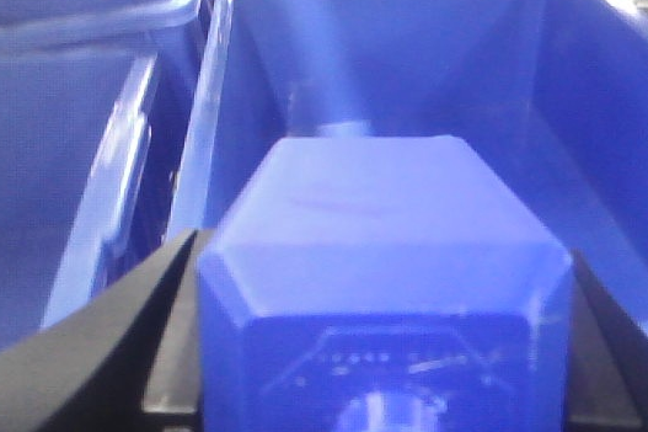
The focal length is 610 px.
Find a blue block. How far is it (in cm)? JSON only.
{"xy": [385, 292], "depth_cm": 6.8}
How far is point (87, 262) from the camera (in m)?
0.302
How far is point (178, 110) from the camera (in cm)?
53.0
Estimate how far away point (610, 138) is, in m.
0.525
